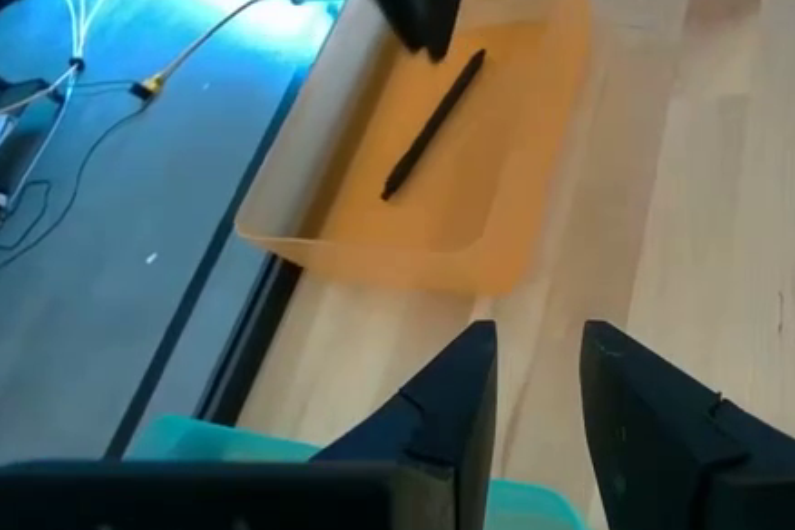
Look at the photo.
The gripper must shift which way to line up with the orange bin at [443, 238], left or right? left
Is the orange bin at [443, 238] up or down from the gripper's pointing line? down
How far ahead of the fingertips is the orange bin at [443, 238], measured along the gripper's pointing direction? 10.9in
